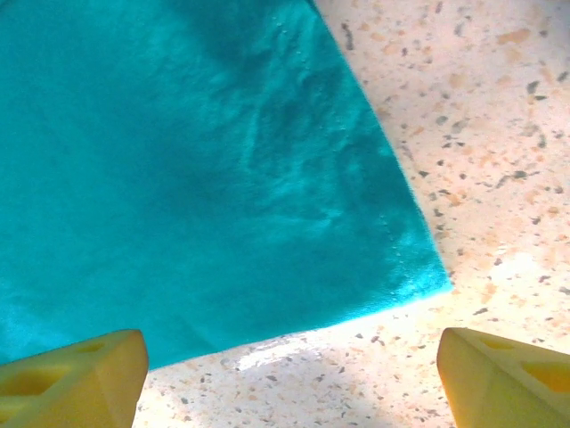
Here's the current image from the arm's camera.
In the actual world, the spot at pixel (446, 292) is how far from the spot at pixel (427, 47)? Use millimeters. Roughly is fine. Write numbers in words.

Seventy-seven millimetres

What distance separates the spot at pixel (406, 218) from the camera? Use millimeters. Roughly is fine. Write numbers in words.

One hundred thirteen millimetres

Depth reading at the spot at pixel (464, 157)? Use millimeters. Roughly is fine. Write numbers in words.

One hundred five millimetres

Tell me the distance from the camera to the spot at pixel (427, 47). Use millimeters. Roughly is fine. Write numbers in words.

One hundred one millimetres

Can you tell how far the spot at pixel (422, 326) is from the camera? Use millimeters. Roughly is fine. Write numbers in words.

One hundred twenty-three millimetres

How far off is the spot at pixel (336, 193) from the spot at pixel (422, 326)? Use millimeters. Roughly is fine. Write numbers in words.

Fifty-seven millimetres

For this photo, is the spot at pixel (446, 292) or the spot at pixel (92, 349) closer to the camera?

The spot at pixel (92, 349)

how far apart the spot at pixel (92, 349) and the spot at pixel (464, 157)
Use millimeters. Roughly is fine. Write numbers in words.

One hundred thirteen millimetres

